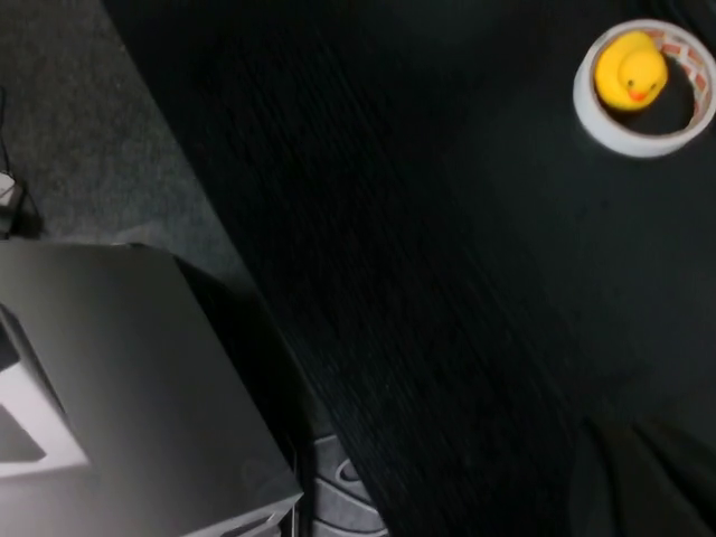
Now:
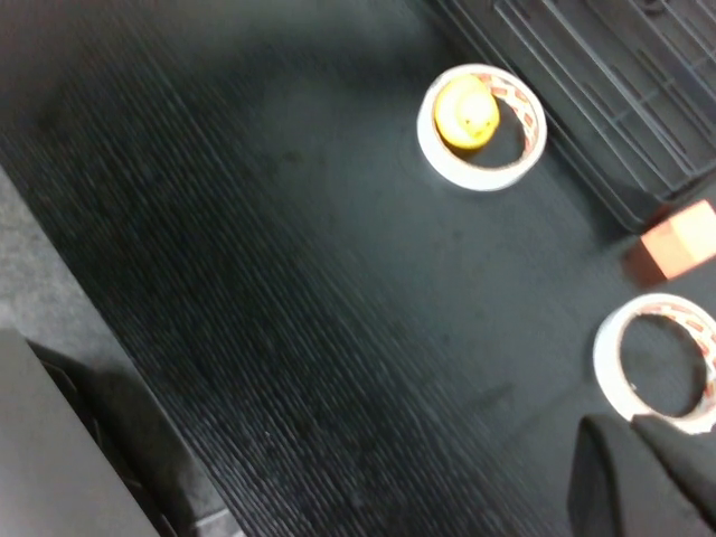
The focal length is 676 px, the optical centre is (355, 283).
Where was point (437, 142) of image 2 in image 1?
[594, 104]
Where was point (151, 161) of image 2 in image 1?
[297, 112]
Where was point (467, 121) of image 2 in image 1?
[629, 82]
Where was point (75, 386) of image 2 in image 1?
[216, 305]
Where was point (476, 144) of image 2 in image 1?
[637, 108]
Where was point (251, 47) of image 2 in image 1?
out of view
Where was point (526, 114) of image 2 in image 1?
[698, 76]
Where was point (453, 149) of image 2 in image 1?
[611, 112]
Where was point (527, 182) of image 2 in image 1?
[692, 152]
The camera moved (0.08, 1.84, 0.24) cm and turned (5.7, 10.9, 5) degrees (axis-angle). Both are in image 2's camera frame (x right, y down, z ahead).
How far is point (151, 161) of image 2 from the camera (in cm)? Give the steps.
In image 1: (297, 112)
Lens distortion: small
Without the rotation = (297, 112) rotated by (-5.7, -10.9, -5) degrees = (154, 189)
Disparity in y = 189 - 161 = 28 px
Pixels from centre = 189 - 283 = -94 px
Depth = (focal length * move down - pixels from centre * move ahead) / disparity = (676 * 1.84 - (-94) * 0.24) / 28 = (1243.84 - (-22.56)) / 28 = 1266.4 / 28 = 45.2 cm
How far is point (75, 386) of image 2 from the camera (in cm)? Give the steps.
In image 1: (216, 305)
Lens distortion: small
Without the rotation = (216, 305) rotated by (-5.7, -10.9, -5) degrees = (78, 395)
Disparity in y = 395 - 386 = 9 px, too small to triangulate
Depth by eye: about 117.1 cm
